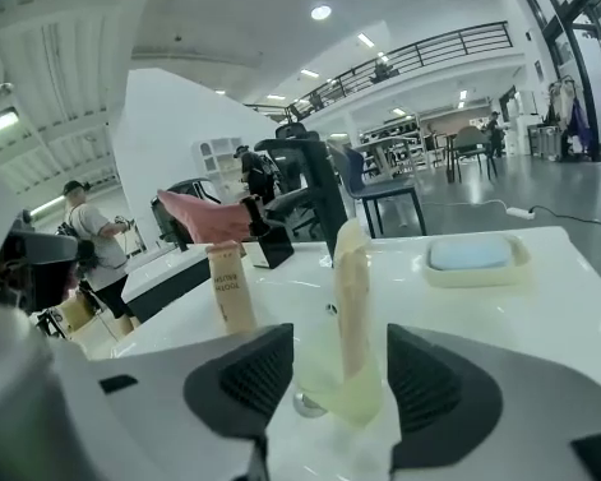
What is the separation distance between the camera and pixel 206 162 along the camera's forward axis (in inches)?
127.08

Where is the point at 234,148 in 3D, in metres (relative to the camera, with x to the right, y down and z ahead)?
(-1.343, -1.759, 3.546)

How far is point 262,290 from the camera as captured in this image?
33.7cm

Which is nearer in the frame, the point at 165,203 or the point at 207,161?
the point at 165,203

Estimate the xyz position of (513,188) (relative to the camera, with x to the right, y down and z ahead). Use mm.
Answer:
(2177, -544, 1202)

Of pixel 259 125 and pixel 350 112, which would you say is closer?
pixel 259 125

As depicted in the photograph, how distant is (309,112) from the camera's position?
6088mm

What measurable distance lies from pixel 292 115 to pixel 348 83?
2.355 m

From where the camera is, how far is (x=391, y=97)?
4203 mm

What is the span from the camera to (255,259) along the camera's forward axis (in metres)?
0.389

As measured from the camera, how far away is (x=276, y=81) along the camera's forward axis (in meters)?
6.539

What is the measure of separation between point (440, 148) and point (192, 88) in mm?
6299

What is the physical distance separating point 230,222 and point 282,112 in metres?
6.868

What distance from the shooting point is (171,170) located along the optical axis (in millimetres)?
2800

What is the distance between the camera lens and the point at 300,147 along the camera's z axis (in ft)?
0.746

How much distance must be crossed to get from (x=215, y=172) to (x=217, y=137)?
704 mm

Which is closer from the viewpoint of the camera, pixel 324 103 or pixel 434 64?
pixel 434 64
